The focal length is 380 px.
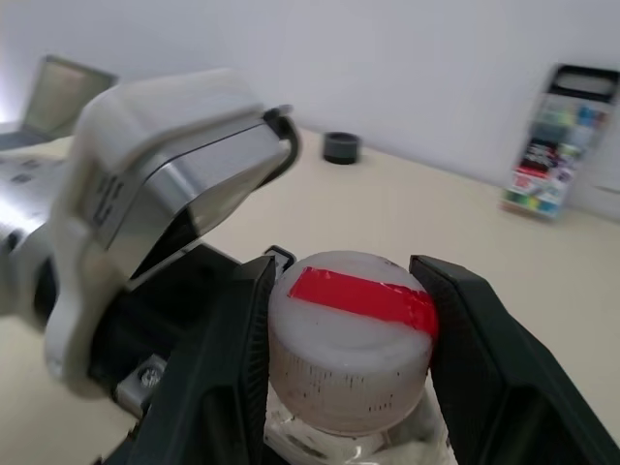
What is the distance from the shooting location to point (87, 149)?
0.269 ft

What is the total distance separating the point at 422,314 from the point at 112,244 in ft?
0.25

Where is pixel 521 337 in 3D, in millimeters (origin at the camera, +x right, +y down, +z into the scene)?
(38, 18, 65)

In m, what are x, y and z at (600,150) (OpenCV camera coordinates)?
(0.394, -0.111, 0.498)

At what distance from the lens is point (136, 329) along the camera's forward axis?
11.9cm

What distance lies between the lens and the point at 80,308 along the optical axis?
11.3 centimetres

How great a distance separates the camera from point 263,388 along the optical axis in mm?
75

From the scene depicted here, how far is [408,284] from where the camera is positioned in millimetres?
86

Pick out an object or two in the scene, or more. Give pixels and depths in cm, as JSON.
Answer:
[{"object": "white cap", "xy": [355, 328], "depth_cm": 7.8}]

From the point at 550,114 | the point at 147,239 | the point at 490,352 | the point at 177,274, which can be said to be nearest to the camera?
the point at 490,352

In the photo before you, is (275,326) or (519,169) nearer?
(275,326)

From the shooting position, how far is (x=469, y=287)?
3.01 inches

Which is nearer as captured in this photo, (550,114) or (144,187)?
(144,187)

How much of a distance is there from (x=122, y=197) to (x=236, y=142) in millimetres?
29

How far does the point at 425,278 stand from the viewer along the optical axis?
91 millimetres

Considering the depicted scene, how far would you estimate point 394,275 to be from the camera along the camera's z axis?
0.09 metres

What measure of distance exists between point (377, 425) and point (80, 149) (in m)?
0.09

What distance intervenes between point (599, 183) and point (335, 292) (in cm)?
58.9
